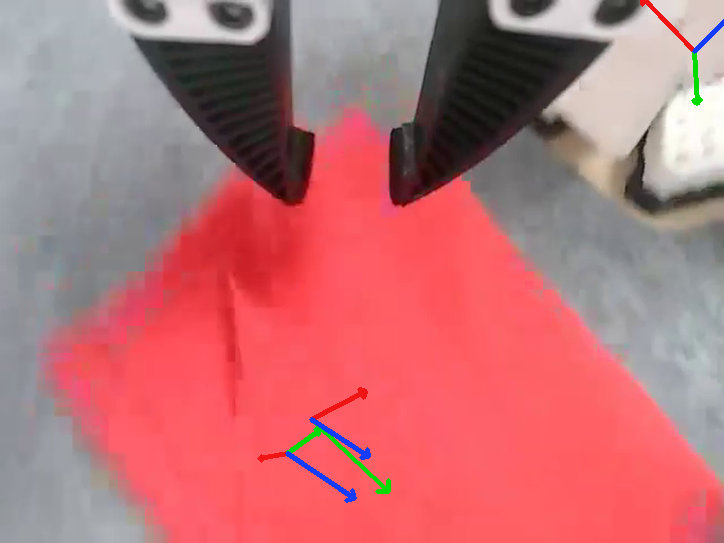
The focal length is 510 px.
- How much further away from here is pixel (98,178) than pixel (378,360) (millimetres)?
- Pixel (98,178) is farther by 43 mm.
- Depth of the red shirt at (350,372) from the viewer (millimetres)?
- Around 187 mm.
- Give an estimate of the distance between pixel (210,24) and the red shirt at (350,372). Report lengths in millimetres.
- About 136 mm, straight-line.
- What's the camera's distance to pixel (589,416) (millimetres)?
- Close to 177 mm.
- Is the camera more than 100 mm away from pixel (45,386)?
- yes
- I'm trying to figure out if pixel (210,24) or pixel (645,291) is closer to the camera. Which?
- Pixel (210,24) is closer.
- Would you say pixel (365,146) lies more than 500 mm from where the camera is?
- no
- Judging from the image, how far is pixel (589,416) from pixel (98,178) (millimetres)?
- Estimated: 224 mm.
